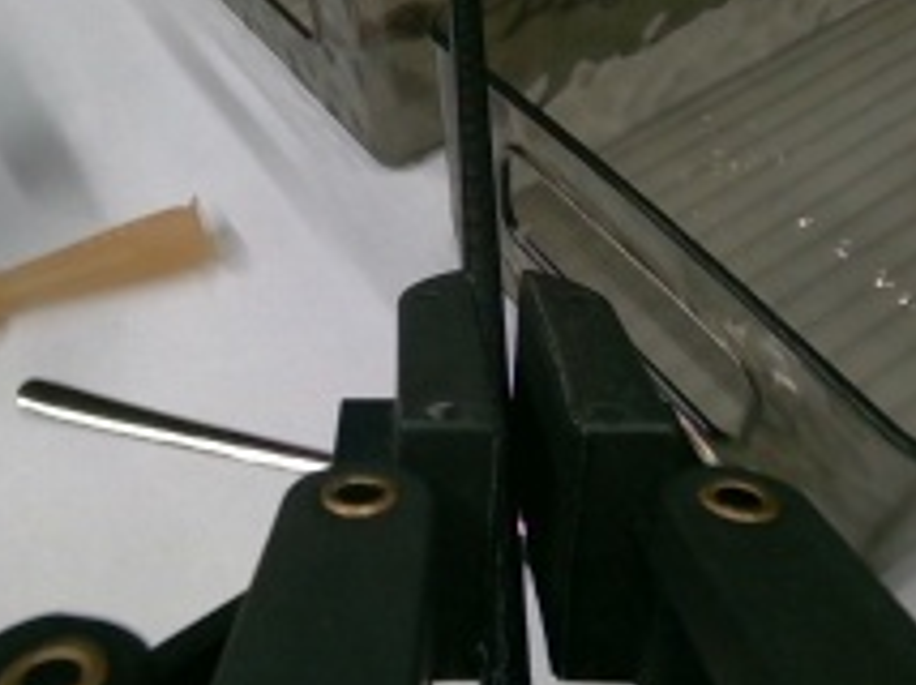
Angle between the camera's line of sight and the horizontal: 54°
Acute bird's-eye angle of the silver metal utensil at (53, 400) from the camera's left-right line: 17°
